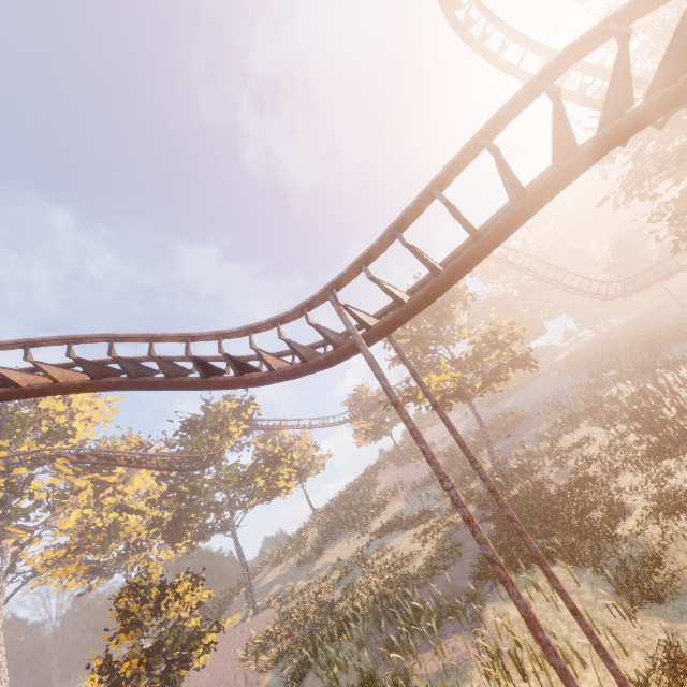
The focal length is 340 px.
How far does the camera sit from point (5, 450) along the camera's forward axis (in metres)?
32.7

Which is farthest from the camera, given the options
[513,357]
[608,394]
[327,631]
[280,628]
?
[608,394]

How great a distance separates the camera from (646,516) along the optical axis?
12250mm

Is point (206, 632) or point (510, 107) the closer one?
point (510, 107)

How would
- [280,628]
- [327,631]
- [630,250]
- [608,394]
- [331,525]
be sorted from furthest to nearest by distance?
1. [630,250]
2. [331,525]
3. [608,394]
4. [280,628]
5. [327,631]

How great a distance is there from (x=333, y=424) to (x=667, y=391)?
1464 inches

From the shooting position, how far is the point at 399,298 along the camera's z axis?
22.1ft

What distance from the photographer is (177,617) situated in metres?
16.4

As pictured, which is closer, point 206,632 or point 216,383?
point 216,383

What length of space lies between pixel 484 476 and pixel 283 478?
97.2 ft

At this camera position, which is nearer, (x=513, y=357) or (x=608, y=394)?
(x=513, y=357)

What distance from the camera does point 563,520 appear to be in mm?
15492

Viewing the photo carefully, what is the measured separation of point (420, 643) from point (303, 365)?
12.1 metres

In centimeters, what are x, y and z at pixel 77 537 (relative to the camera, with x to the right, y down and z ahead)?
(-2581, 1883, 3338)

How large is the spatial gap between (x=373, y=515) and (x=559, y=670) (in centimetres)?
3491

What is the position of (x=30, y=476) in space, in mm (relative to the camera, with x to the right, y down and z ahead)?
(-35897, 15208, 39406)

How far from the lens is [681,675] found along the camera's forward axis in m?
7.74

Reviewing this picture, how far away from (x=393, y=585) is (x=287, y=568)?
23576mm

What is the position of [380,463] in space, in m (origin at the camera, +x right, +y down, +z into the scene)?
(5.70, 18.42, 52.88)

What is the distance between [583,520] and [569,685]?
1342 centimetres

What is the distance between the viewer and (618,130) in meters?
5.21

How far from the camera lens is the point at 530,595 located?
12250 mm

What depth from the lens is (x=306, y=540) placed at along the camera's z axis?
40469mm
